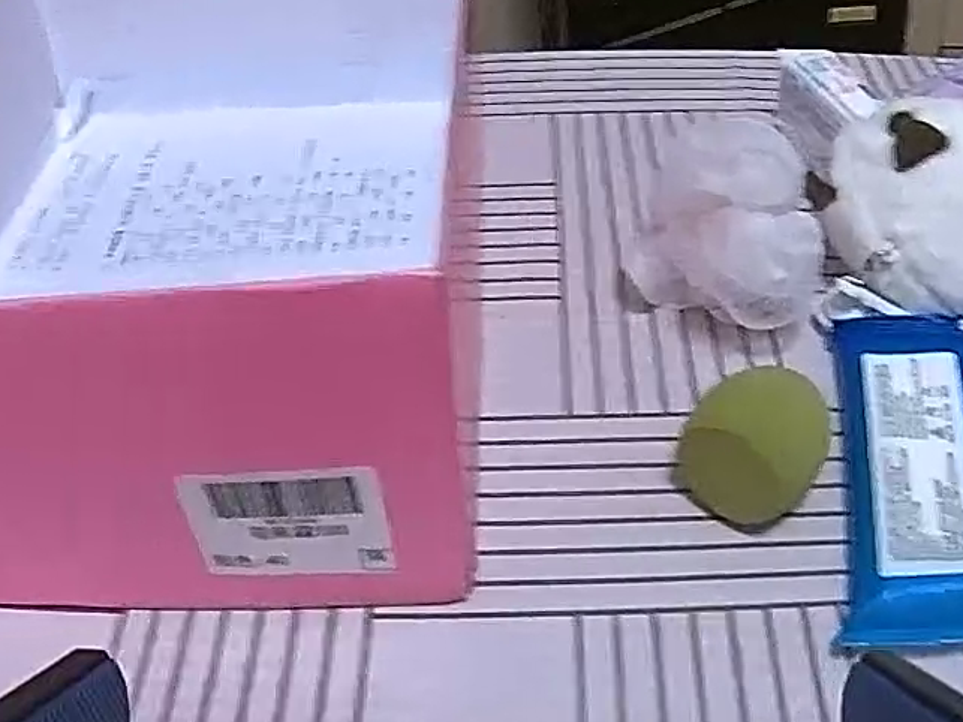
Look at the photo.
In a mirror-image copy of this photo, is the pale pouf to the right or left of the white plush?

right

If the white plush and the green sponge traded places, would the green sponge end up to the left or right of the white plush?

right

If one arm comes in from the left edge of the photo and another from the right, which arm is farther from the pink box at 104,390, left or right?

right

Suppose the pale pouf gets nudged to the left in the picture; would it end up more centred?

yes

